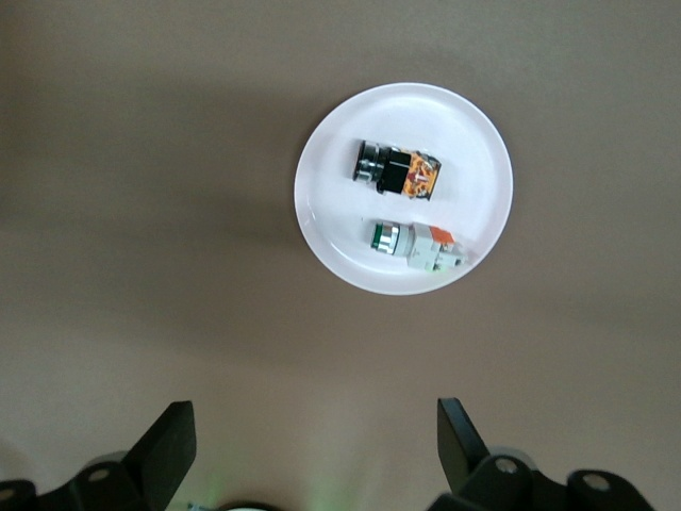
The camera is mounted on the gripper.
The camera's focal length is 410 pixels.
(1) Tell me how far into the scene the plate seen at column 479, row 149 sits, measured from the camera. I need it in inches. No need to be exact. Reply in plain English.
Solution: Measured from the camera, the plate seen at column 479, row 149 is 13 in away.
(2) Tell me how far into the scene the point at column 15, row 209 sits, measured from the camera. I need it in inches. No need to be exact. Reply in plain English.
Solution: Measured from the camera, the point at column 15, row 209 is 15 in away.
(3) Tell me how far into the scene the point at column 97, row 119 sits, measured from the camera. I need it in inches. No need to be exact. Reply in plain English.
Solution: Measured from the camera, the point at column 97, row 119 is 14 in away.
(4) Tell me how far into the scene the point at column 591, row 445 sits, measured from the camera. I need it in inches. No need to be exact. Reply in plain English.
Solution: Measured from the camera, the point at column 591, row 445 is 19 in away.
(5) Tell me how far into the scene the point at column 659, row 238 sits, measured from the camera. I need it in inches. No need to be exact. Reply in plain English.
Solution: Measured from the camera, the point at column 659, row 238 is 15 in away.
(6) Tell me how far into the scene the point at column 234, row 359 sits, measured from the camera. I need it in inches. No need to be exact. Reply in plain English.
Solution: Measured from the camera, the point at column 234, row 359 is 18 in away.
